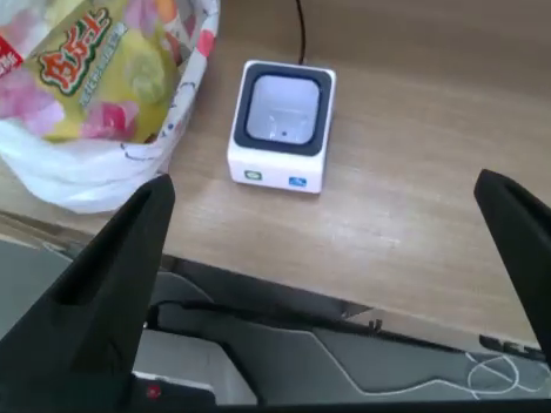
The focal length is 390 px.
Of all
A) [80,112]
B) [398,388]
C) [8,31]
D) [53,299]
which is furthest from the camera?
[398,388]

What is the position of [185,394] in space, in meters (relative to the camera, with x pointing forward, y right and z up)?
(0.865, -0.199, -0.419)

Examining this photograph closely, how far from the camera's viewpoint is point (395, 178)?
15.60 inches

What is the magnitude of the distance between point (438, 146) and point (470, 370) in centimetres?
96.7

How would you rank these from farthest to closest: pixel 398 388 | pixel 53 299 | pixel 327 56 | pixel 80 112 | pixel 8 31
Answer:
pixel 398 388 > pixel 327 56 > pixel 80 112 > pixel 8 31 > pixel 53 299

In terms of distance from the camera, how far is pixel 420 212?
0.38 m

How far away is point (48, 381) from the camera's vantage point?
0.207 ft

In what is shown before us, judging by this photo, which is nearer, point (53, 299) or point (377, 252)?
point (53, 299)

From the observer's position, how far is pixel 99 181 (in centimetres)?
40.0

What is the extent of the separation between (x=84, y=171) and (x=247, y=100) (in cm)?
17.5

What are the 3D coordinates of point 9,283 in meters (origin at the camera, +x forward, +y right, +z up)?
(1.131, -0.756, -0.220)

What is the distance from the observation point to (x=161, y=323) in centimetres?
106.3

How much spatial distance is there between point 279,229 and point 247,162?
0.237ft

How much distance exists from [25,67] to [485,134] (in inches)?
17.23

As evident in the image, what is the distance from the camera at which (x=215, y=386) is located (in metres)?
0.87

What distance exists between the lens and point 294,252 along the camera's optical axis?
37.4 centimetres

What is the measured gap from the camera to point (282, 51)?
17.74 inches

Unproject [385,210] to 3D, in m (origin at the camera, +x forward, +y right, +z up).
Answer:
(0.385, 0.112, -0.004)

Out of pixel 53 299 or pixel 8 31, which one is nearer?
pixel 53 299

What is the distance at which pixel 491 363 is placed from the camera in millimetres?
1098

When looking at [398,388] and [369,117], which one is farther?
[398,388]

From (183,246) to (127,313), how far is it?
29.7 centimetres
